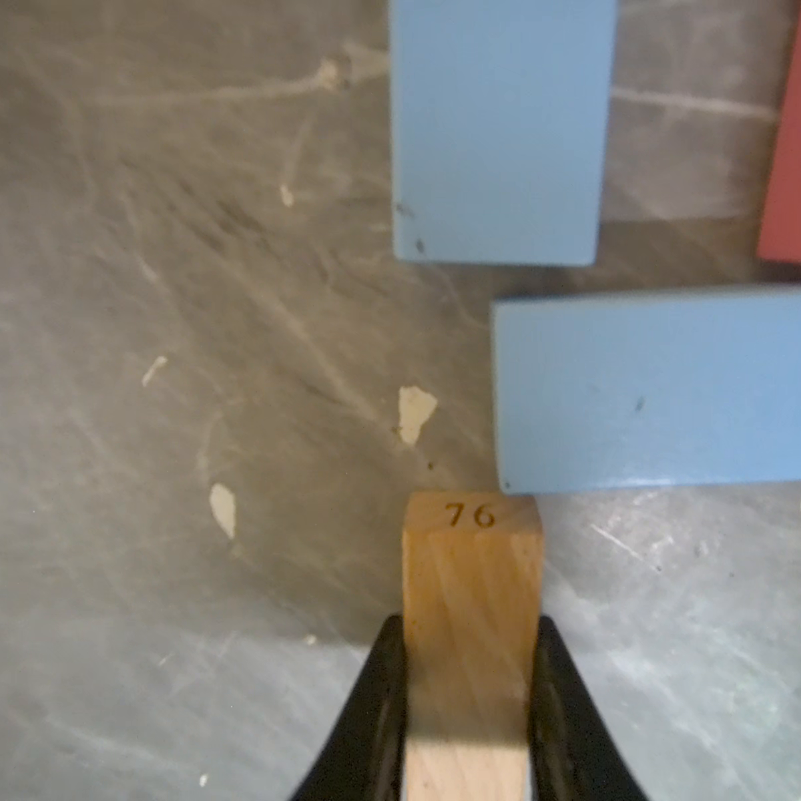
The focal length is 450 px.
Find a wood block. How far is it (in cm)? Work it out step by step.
Pixel: (472, 535)
Opposite edges: (405, 646), (535, 646)
Apparent size = 535 - 405 = 130 px
Real size ~ 2.3 cm
Distance from the camera = focal length * real size / apparent size = 450 * 2.3 / 130 = 8.0 cm
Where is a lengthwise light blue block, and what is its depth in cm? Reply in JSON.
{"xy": [721, 385], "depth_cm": 6.9}
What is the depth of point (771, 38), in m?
0.070
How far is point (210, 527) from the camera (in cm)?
9.3
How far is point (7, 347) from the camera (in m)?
0.083
